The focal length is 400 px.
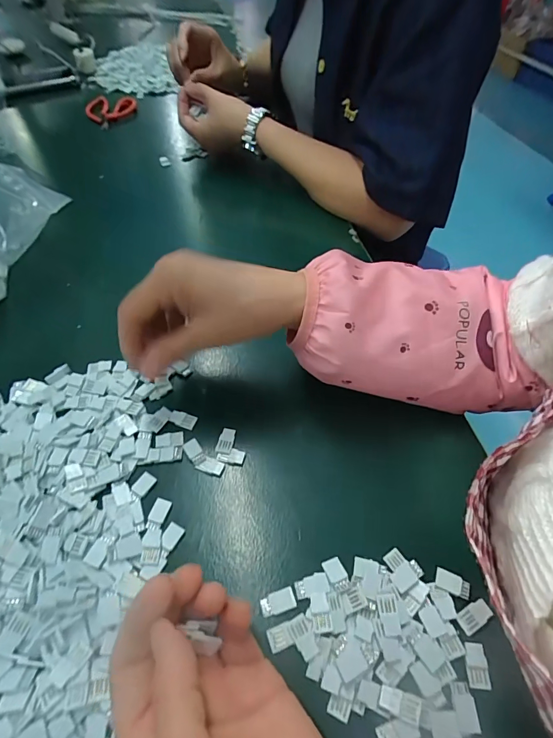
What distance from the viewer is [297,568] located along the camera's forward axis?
251mm

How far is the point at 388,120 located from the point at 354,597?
0.45 metres

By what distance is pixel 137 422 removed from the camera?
0.31 metres

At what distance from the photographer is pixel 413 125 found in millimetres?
416

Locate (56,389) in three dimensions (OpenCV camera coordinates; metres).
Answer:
(-0.185, 0.017, 0.332)

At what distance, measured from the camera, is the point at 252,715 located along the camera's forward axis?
17.6 centimetres

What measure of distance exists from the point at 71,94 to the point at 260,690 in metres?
0.98

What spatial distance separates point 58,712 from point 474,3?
638 millimetres

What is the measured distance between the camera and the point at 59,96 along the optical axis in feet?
2.53

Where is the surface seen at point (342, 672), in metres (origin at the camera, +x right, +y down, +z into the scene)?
(0.036, 0.164, 0.214)

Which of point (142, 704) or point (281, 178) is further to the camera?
point (281, 178)

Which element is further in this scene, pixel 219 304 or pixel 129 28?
pixel 129 28

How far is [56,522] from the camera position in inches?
10.01

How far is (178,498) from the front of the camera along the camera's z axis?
280mm

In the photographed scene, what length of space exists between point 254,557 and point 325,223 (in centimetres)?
40.2

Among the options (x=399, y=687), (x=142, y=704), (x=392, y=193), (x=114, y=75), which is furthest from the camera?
(x=114, y=75)

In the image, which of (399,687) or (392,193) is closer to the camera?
(399,687)

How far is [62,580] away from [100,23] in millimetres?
1541

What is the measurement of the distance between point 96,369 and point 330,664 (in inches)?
11.03

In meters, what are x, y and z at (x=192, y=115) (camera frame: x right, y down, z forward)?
(-0.117, -0.352, 0.549)

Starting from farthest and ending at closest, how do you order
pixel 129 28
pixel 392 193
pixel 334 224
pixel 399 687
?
pixel 129 28 → pixel 334 224 → pixel 392 193 → pixel 399 687

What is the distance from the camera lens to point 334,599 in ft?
0.78

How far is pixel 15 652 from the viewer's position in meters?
0.22
